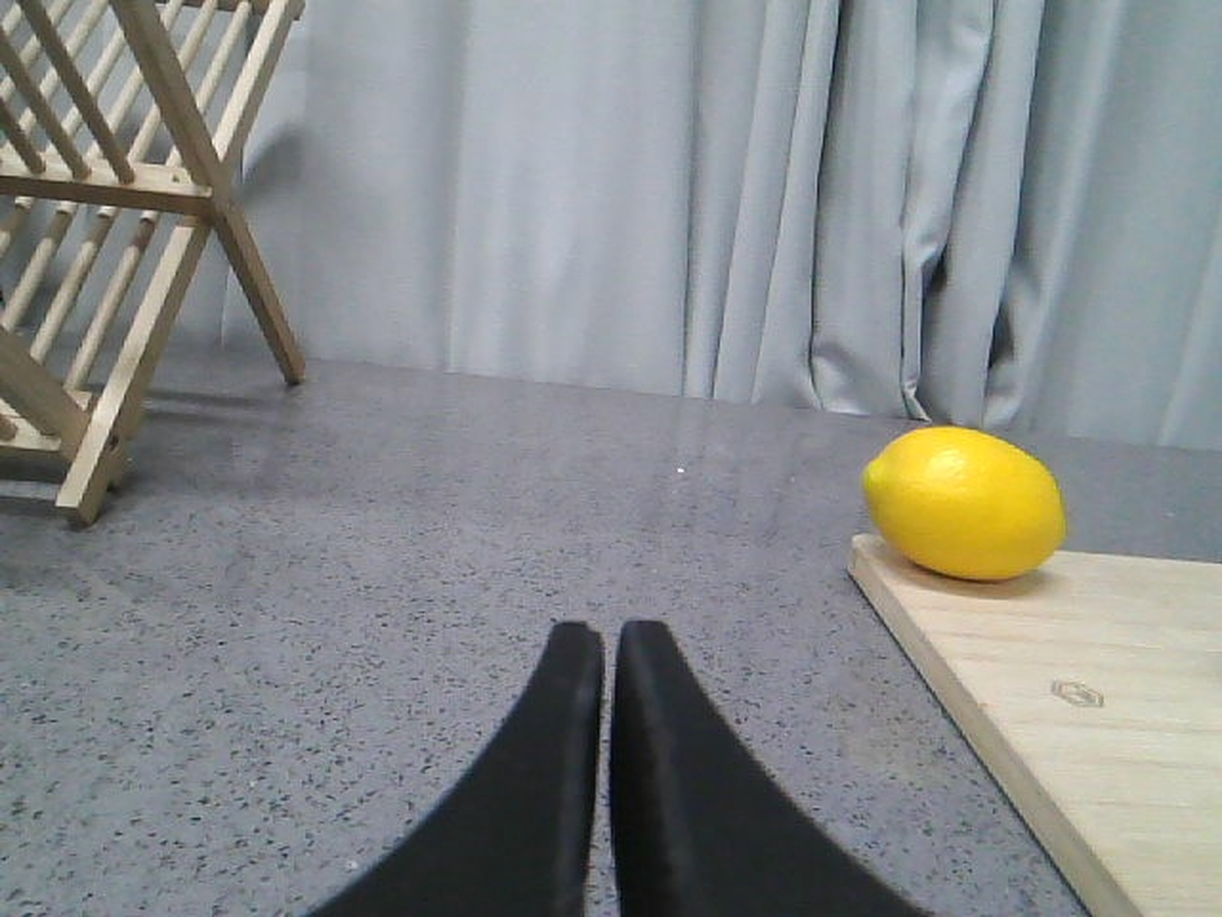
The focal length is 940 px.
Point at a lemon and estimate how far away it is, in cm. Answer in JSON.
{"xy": [965, 505], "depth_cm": 38.8}
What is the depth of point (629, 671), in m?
0.10
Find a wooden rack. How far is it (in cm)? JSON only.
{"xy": [159, 81], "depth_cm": 43.2}
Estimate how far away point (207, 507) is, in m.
0.45
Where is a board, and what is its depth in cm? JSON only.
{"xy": [1075, 669], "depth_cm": 34.9}
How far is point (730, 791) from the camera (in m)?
0.08
